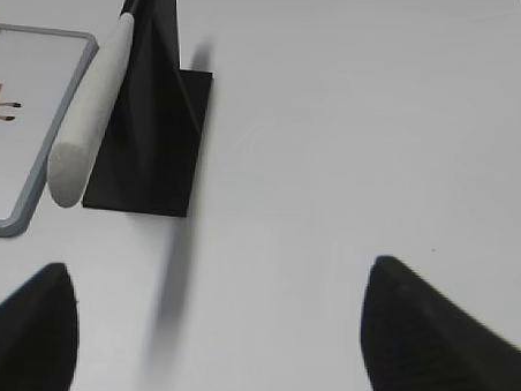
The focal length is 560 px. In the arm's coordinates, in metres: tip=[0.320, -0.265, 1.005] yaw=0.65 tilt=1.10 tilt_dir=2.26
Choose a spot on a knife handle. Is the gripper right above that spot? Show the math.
Knife handle: pixel (89, 115)
Spot straight below the gripper: below the image
Offset right in the image ≈ -0.067 m
Offset up in the image ≈ 0.139 m
Image right, in the arm's axes = (cos(yaw), sin(yaw)) = (cos(0.65), sin(0.65)) = (0.796, 0.605)
Image up, in the arm's axes = (-sin(yaw), cos(yaw)) = (-0.605, 0.796)
Move = offset right · image right + offset up · image up = -0.067 · (0.796, 0.605) + 0.139 · (-0.605, 0.796) = (-0.137, 0.070) m
New position = tip + move = (0.320, -0.265) + (-0.137, 0.070) = (0.183, -0.195) m
Distance to move = √((-0.137)² + 0.070²) = 0.154 m
Lined up (within 0.02 m)? 0.154 ≥ 0.02, so no
